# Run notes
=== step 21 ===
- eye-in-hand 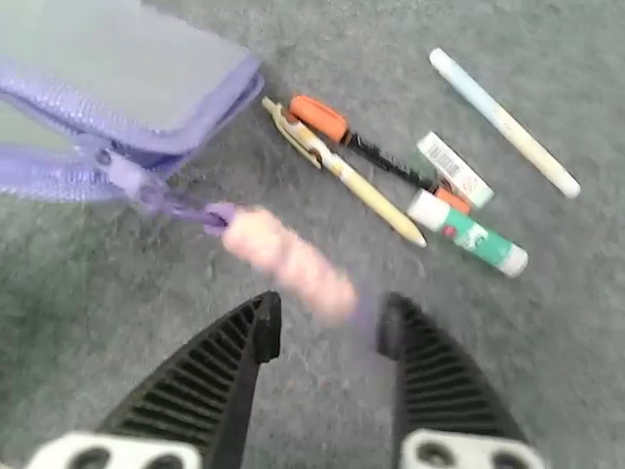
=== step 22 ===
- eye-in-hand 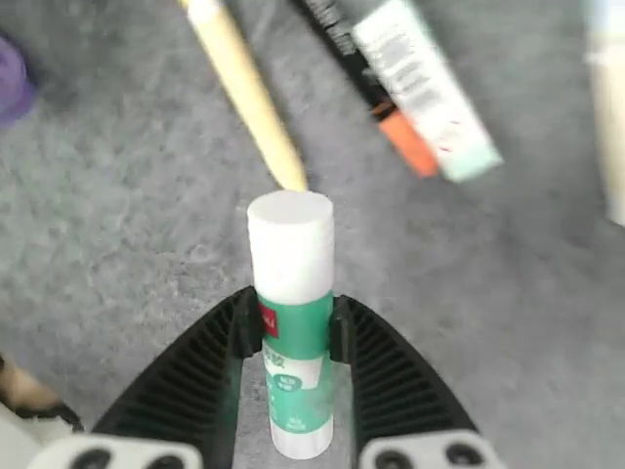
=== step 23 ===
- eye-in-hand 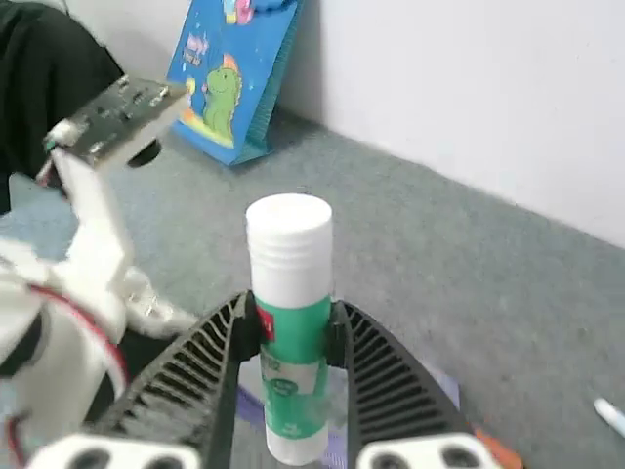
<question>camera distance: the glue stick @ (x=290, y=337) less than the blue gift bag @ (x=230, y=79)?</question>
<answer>yes</answer>
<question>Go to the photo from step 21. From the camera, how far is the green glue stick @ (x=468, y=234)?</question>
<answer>The green glue stick @ (x=468, y=234) sits about 0.284 m away.</answer>
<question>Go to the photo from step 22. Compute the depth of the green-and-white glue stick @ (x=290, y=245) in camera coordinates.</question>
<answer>That's 0.108 m.</answer>
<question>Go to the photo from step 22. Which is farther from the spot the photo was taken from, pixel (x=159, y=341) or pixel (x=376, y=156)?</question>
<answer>Pixel (x=159, y=341), by depth.</answer>
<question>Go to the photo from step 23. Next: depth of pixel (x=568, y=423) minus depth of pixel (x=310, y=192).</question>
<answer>Looks like -0.219 m.</answer>
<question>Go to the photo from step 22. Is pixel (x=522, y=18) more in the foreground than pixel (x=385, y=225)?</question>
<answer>yes</answer>
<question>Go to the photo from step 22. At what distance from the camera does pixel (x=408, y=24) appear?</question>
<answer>I'd estimate 0.129 m.</answer>
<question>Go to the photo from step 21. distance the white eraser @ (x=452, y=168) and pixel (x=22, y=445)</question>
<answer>~0.310 m</answer>
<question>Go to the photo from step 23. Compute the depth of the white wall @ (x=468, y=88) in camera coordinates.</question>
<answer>0.472 m, roughly.</answer>
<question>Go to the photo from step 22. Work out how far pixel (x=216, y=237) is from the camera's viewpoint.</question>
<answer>Estimated at 0.188 m.</answer>
